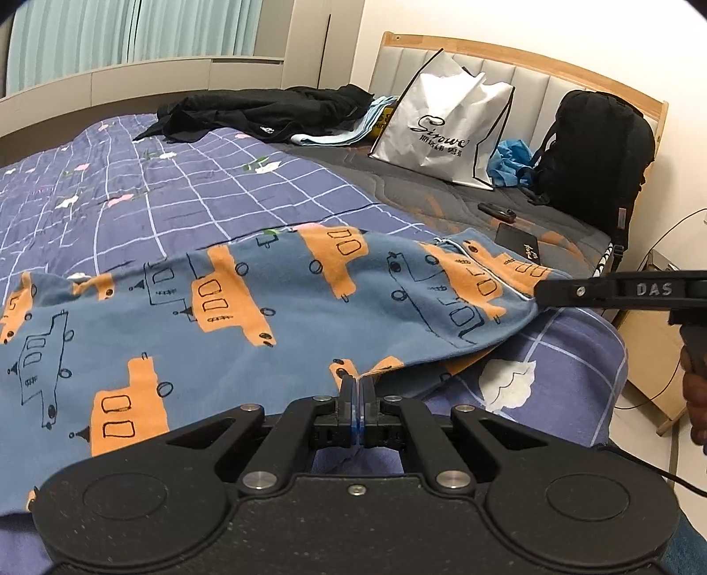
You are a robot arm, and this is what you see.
Q1. Of the black jacket at <264, 110> and the black backpack at <596, 155>, which has the smaller depth? Answer in JSON.
A1. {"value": "black backpack"}

Q2. Given the purple checked bedspread at <176, 186> and the white shopping bag at <446, 128>, return the one closer to the camera. Answer in JSON.
A2. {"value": "purple checked bedspread"}

Q3. Estimate the camera's range to the spot at <281, 118>. (in millimetres) No need to be exact. Answer in JSON.
A3. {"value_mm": 861}

Q4. Tell me how far into the scene the spot at <642, 327> sits, measured from the camera. (in millimetres) No need to be exact. Answer in JSON.
A4. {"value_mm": 892}

Q5. Work out how far the spot at <389, 47> is from the camera's viewpoint. (in millimetres) No need to be exact. Answer in JSON.
A5. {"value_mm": 1386}

